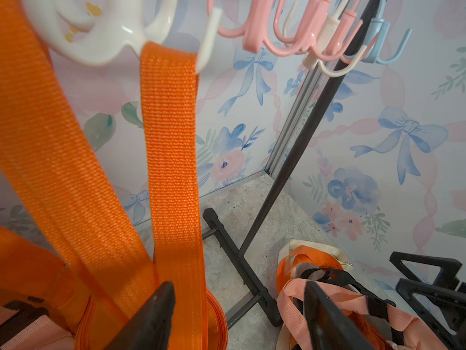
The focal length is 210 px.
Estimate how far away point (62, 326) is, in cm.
25.4
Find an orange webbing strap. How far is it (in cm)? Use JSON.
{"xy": [169, 78], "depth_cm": 9.0}
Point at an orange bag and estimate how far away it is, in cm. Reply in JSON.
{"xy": [33, 156], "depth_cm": 7.6}
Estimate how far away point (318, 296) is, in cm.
8.0
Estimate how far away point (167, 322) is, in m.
0.084
